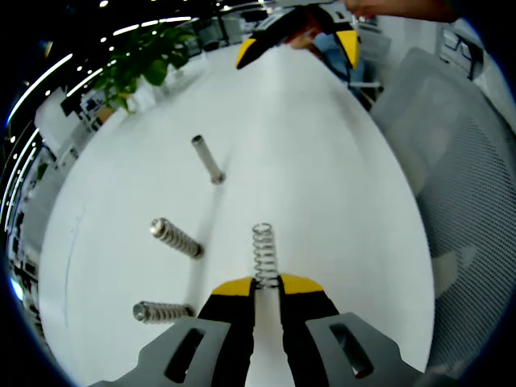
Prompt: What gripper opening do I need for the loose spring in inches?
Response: about 0.7in

